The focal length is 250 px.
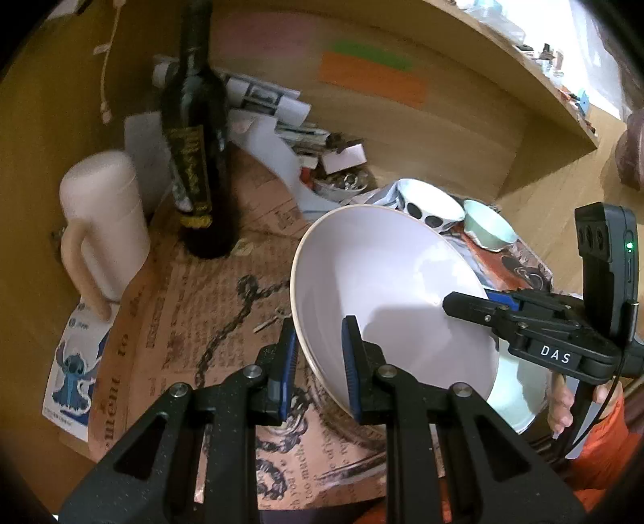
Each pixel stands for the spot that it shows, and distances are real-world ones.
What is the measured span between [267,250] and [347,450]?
23.0cm

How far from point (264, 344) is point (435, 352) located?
0.139 metres

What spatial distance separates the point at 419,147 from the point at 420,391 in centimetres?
49.6

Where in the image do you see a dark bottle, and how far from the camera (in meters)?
[197,161], 0.195 meters

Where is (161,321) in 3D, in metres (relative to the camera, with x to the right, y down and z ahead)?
(-0.160, 0.061, 0.203)

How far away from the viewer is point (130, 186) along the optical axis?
0.515ft

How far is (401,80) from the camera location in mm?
344

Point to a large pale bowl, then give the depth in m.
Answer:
[382,274], 0.182 m

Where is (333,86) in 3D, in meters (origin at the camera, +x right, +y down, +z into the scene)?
(0.021, -0.300, 0.348)

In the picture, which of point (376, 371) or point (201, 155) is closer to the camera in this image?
point (376, 371)

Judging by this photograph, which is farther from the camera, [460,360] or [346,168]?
[346,168]

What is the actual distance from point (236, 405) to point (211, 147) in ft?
0.713

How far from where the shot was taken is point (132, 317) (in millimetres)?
178

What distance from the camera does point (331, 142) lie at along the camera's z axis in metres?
0.365

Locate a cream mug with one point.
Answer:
(105, 217)

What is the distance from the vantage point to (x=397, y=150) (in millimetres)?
445

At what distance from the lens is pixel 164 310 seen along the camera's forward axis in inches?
8.45

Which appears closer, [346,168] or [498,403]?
[498,403]

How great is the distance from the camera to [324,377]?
91 millimetres

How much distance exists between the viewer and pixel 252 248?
0.290 metres
